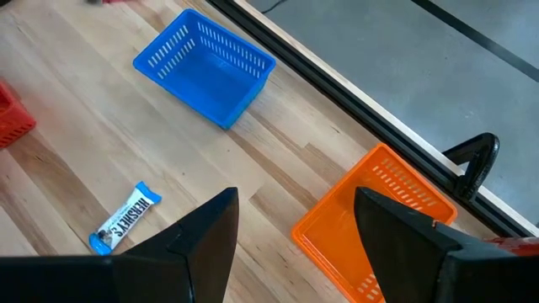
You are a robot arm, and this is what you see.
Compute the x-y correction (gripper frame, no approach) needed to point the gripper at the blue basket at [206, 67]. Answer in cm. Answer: left: 11.4 cm, up: 3.0 cm
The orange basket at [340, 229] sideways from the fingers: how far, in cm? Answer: right: 7.1 cm
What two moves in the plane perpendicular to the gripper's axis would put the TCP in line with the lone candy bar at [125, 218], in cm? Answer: left: 19.4 cm, down: 13.6 cm
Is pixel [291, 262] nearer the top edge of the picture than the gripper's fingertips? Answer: no
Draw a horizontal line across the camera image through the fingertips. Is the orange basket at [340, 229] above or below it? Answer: below
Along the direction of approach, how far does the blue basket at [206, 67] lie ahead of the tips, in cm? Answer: 33.2 cm
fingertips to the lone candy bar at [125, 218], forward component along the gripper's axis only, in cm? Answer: 18.4 cm
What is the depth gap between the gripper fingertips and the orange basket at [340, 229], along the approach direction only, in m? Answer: 0.192 m
